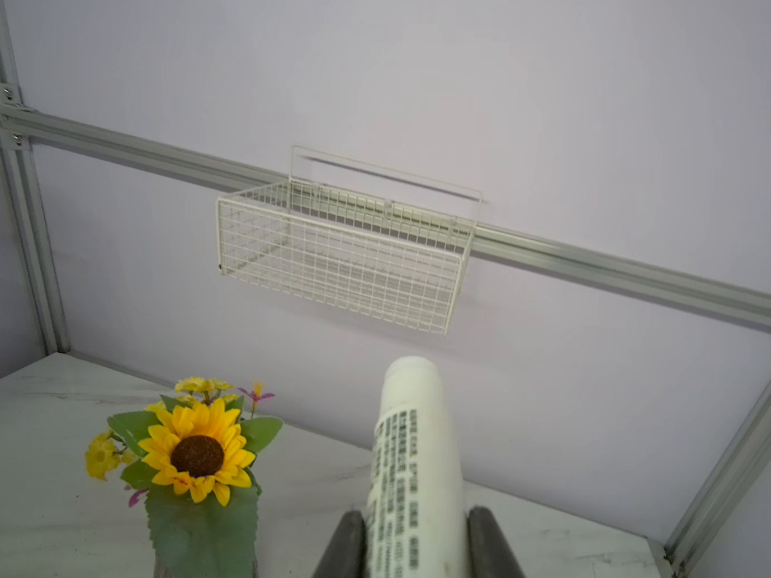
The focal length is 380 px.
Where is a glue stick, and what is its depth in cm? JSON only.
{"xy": [415, 429], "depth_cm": 10.2}
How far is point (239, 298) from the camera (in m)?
0.639
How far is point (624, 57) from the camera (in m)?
0.415
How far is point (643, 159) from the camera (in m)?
0.447
